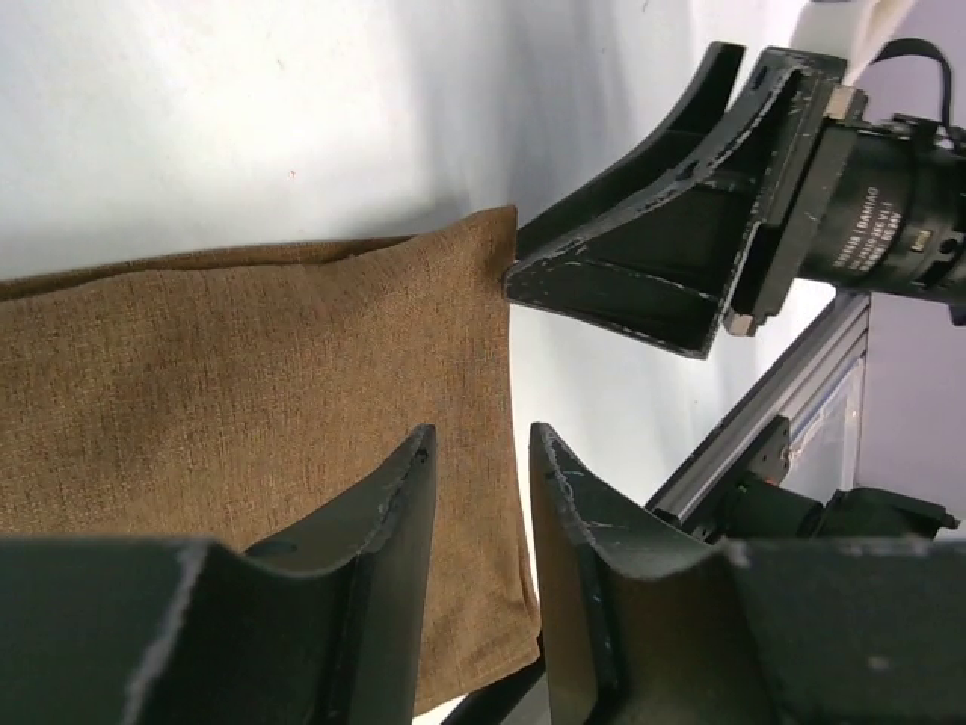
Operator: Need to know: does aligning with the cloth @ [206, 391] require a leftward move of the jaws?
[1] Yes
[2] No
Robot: [1]
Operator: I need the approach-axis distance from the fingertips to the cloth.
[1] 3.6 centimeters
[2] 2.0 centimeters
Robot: [1]
